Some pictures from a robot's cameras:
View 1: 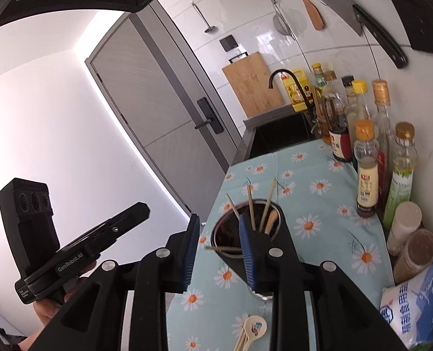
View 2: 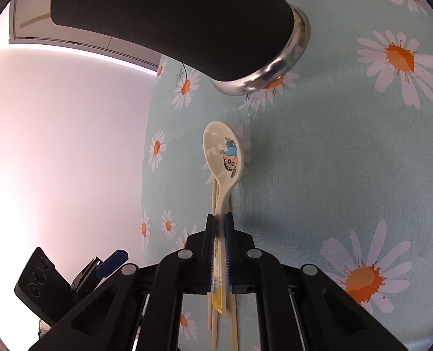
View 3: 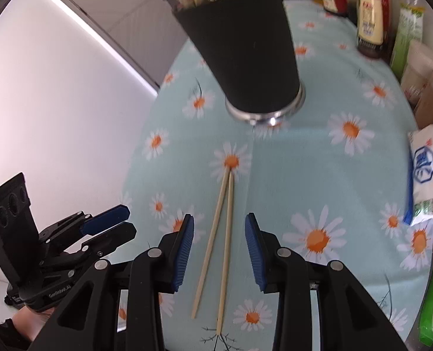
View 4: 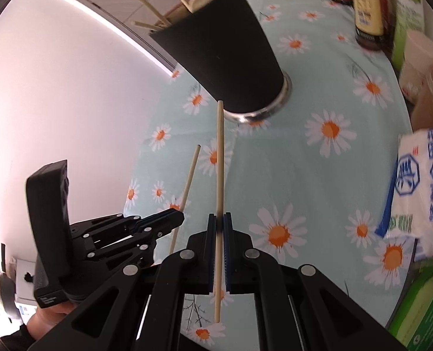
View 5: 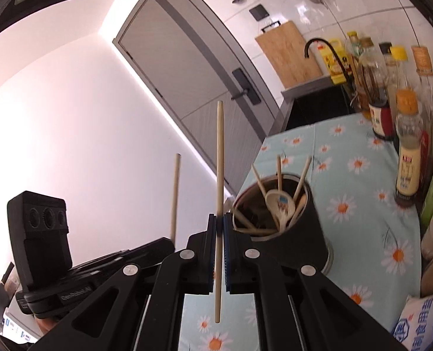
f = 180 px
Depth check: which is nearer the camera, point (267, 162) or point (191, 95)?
Point (267, 162)
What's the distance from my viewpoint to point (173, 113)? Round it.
155 cm
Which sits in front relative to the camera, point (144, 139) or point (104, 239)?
Point (104, 239)
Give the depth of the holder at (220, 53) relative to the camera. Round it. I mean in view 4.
14 cm
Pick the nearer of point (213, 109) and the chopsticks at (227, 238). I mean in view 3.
The chopsticks at (227, 238)
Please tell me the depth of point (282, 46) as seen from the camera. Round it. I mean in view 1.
79 cm
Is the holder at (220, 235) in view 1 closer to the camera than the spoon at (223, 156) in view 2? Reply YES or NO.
NO
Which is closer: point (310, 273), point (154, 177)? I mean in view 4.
Point (310, 273)
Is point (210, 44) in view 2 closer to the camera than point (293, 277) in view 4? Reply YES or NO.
NO
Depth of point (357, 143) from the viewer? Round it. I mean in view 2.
7 cm
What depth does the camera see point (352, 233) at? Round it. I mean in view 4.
13 cm
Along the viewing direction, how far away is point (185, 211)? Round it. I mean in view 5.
163 cm
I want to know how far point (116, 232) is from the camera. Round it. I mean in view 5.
117 cm
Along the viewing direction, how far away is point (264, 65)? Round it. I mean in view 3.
15 cm
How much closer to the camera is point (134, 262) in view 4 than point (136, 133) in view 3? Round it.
140 cm
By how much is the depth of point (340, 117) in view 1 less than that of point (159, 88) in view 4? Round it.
114 cm
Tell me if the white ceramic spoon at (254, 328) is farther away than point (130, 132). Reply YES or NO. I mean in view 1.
NO
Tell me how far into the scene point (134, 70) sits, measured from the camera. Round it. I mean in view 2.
127 cm
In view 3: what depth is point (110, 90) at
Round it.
118 cm
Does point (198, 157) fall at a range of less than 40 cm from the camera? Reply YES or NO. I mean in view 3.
YES
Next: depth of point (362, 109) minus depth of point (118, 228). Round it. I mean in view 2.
-109 cm
